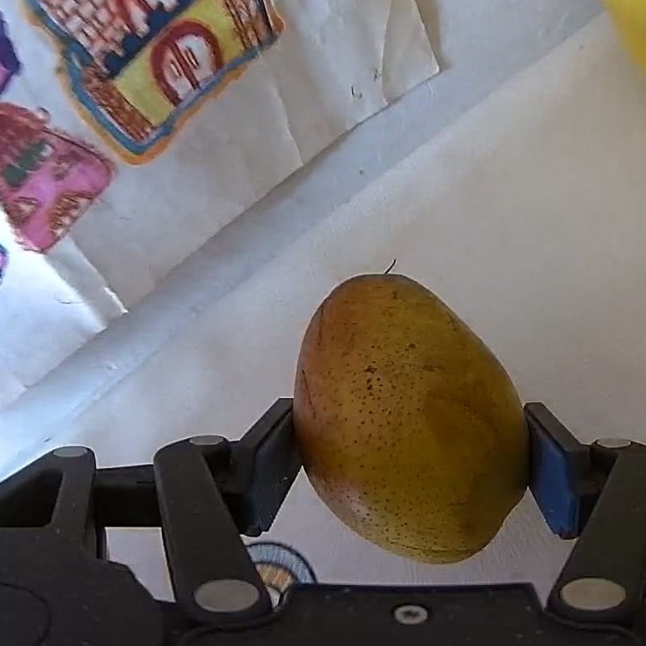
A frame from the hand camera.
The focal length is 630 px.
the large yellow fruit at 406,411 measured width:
5.6 centimeters
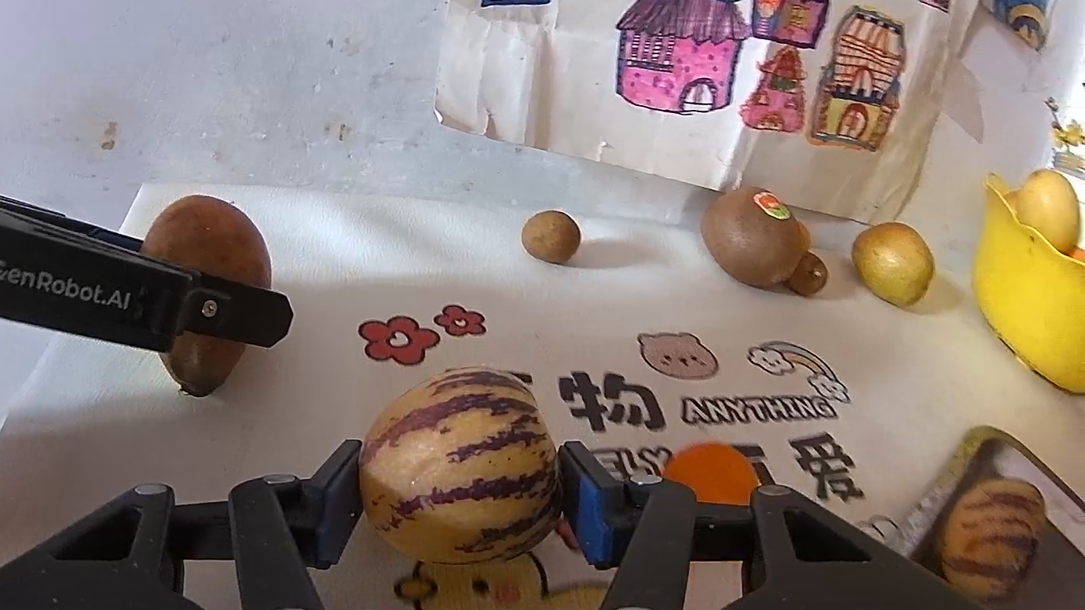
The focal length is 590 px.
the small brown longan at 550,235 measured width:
2.9 centimeters
